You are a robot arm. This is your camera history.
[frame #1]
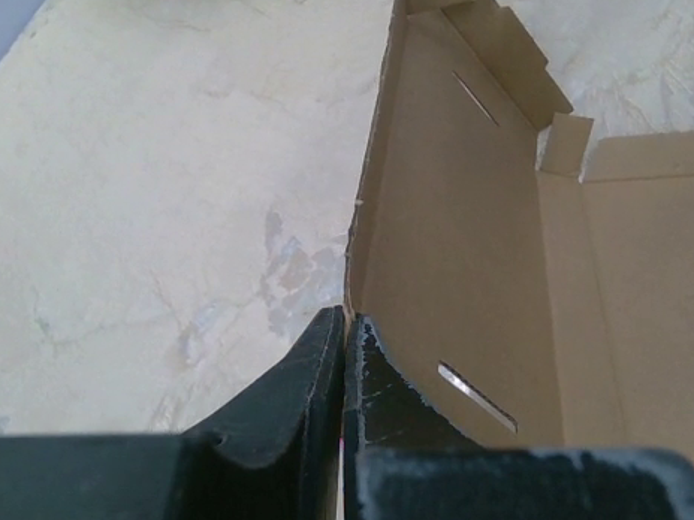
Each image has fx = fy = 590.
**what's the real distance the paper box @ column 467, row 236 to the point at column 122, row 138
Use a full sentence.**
Measured in 3D, the distance from the paper box @ column 467, row 236 to the point at column 122, row 138 is 0.359 m.

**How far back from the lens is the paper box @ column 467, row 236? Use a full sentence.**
The range from the camera to the paper box @ column 467, row 236 is 0.240 m.

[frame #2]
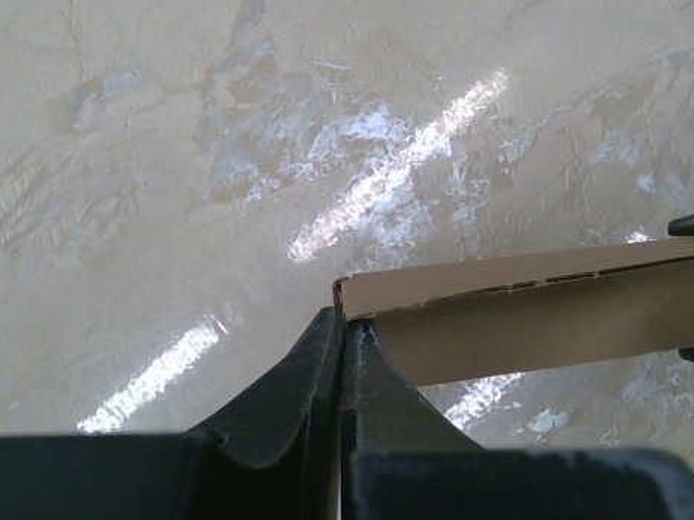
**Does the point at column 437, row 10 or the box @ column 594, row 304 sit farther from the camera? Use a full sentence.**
Of the point at column 437, row 10 and the box @ column 594, row 304, the one sitting further away is the point at column 437, row 10.

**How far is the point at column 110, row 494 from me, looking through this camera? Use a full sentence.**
The point at column 110, row 494 has a depth from the camera of 0.033 m.

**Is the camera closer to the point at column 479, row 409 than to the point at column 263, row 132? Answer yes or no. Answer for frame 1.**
yes

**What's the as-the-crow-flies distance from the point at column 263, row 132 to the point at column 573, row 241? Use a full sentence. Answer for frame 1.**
Between the point at column 263, row 132 and the point at column 573, row 241, the distance is 0.249 m.

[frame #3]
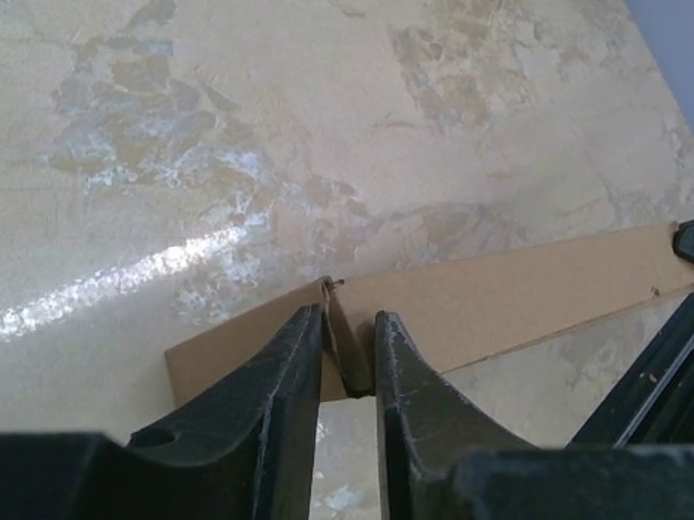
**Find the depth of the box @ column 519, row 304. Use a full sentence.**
From the viewpoint of this photo, the box @ column 519, row 304 is 0.186 m away.

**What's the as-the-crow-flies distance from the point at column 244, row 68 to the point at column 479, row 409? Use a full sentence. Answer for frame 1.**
The 3D distance between the point at column 244, row 68 and the point at column 479, row 409 comes to 0.375 m.

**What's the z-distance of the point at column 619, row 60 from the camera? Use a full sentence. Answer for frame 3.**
The distance between the camera and the point at column 619, row 60 comes out to 0.567 m.

